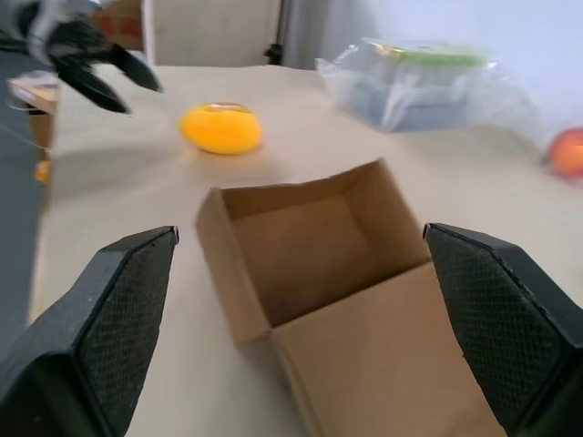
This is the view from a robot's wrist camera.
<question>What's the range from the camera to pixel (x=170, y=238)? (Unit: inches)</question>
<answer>3.9 in</answer>
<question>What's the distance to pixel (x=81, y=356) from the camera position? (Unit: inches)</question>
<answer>2.1 in</answer>
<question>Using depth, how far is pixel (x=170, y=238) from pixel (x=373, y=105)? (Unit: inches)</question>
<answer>23.8 in</answer>
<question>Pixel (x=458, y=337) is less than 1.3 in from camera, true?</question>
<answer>No</answer>
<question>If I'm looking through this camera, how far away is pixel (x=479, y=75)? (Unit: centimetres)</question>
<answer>67.1 cm</answer>
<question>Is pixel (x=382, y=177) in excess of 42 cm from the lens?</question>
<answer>No</answer>
